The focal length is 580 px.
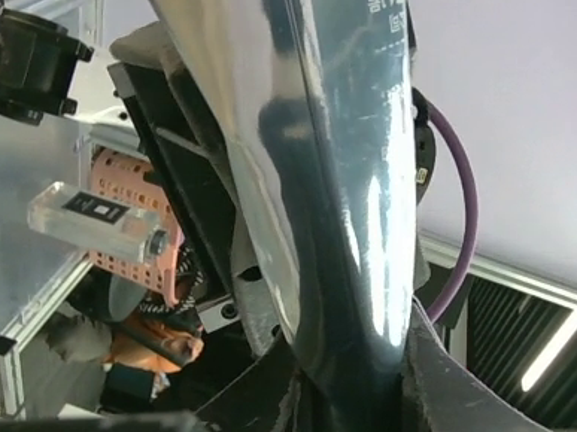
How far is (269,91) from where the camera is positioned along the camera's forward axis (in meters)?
0.076

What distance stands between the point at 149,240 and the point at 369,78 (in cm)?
77.0

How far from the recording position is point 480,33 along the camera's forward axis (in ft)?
2.341

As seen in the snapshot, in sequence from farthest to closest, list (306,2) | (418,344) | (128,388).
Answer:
(128,388), (418,344), (306,2)

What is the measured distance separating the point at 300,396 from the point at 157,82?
92 millimetres

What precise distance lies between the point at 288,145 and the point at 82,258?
3.431 ft

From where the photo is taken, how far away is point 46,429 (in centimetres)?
3.5

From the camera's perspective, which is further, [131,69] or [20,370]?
[20,370]

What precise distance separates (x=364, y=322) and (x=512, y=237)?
0.855 m

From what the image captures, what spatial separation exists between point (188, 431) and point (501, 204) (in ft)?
2.859

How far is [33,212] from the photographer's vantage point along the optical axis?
827mm

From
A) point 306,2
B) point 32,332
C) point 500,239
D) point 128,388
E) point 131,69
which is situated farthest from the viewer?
point 128,388

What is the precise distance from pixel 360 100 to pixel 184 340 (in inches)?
83.90

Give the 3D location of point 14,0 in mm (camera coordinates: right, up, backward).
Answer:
(-289, 228, -661)

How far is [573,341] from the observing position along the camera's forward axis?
3413 mm

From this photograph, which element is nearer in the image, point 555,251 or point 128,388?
point 555,251

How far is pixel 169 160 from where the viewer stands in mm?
160

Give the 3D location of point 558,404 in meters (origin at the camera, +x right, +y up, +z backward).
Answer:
(1.645, -1.153, -3.341)

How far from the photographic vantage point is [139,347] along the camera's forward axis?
216.6cm

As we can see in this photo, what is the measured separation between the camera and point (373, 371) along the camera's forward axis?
0.095m

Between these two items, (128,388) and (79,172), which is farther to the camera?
(128,388)

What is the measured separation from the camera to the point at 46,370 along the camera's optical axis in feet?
9.651

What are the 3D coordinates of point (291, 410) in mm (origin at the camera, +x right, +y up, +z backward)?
(1, -27, -81)
